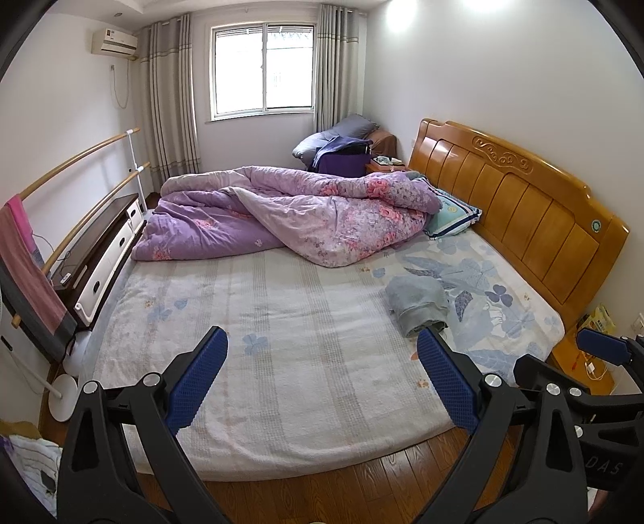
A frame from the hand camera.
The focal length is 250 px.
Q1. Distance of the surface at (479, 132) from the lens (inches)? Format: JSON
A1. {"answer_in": 48}

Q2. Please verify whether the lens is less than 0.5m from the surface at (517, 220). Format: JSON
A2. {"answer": false}

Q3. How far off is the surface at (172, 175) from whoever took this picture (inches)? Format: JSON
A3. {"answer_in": 111}

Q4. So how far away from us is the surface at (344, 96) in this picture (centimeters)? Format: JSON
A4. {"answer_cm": 283}

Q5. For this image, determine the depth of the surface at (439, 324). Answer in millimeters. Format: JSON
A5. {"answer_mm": 792}

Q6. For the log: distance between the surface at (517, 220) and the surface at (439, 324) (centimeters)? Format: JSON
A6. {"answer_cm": 81}

